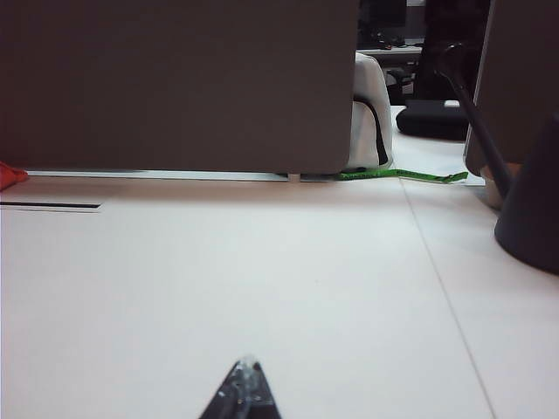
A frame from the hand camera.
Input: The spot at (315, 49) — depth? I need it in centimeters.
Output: 63.9 cm
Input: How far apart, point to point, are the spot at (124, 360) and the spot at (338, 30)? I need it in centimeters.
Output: 54.3 cm
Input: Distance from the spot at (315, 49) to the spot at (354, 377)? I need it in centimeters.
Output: 49.7 cm
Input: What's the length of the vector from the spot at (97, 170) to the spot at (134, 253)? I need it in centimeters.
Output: 36.0 cm
